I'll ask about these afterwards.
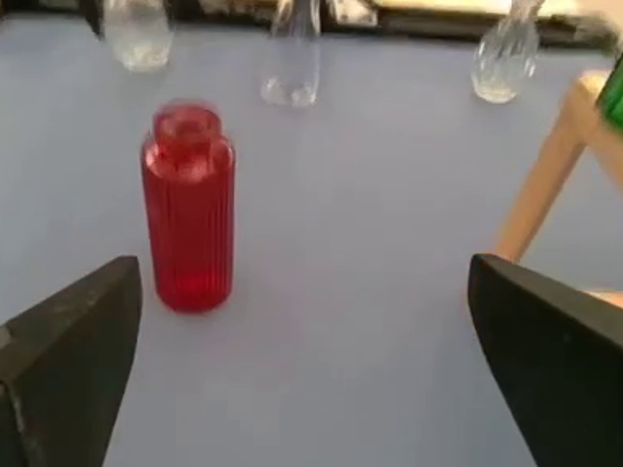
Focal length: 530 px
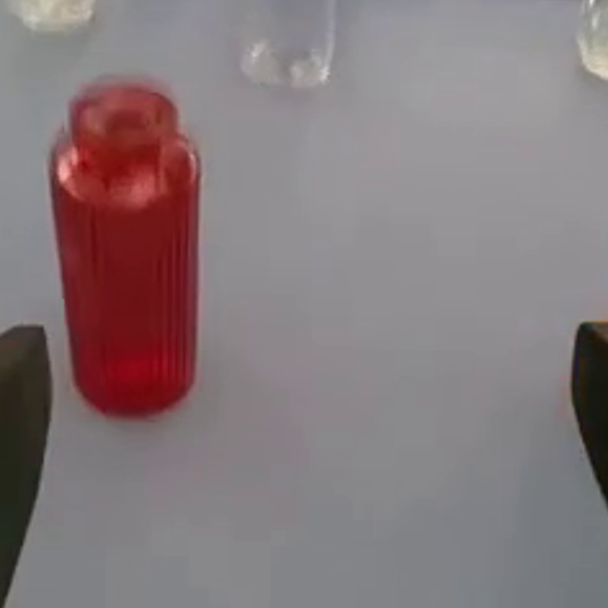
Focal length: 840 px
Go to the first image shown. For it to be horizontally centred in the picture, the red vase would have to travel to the right.
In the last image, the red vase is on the left.
